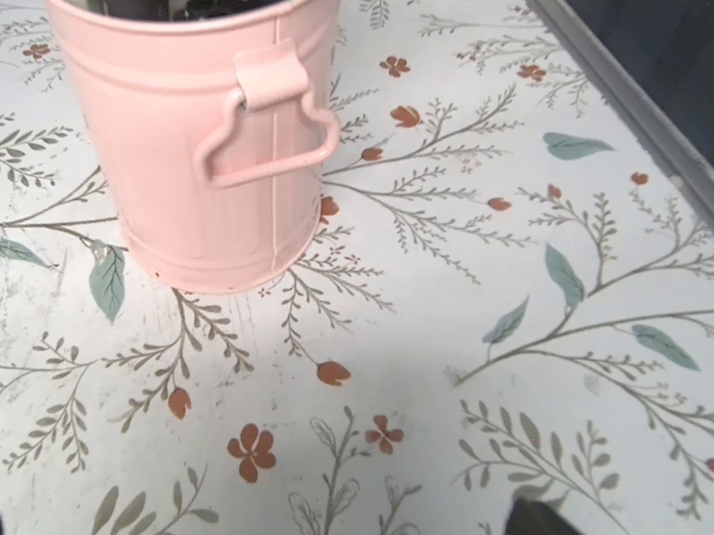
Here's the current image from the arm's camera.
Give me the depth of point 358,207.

24.3 cm.

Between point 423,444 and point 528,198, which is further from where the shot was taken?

Point 528,198.

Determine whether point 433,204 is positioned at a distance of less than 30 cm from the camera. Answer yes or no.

Yes.

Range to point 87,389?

17.9 cm.

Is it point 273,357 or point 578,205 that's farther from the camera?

Point 578,205.

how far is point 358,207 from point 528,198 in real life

8.0 cm.

